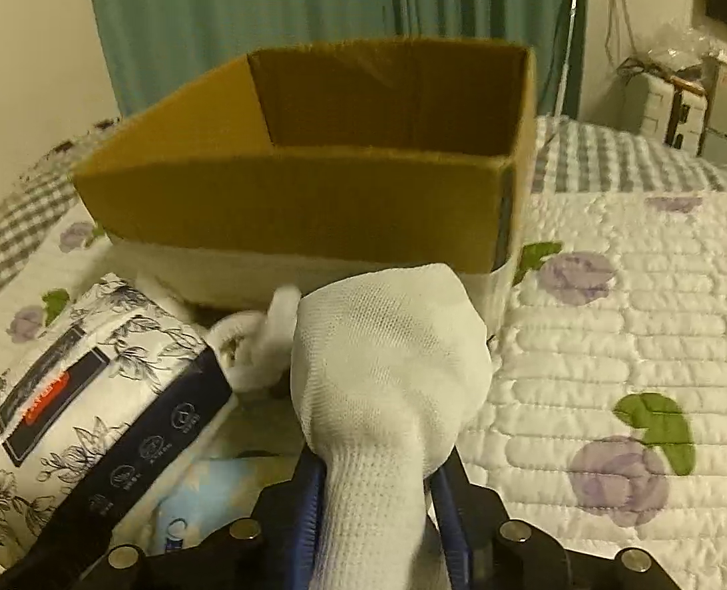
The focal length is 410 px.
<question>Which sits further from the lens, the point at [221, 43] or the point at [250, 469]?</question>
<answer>point at [221, 43]</answer>
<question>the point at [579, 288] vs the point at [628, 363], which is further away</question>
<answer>point at [579, 288]</answer>
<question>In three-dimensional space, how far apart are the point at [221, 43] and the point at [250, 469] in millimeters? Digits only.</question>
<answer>1156</answer>
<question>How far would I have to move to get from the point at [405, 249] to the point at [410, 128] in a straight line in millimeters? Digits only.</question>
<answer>189</answer>
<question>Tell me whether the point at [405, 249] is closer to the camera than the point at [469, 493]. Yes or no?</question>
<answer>no</answer>
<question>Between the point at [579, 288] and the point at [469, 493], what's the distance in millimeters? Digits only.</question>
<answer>160</answer>
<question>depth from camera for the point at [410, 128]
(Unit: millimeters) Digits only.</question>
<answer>291</answer>
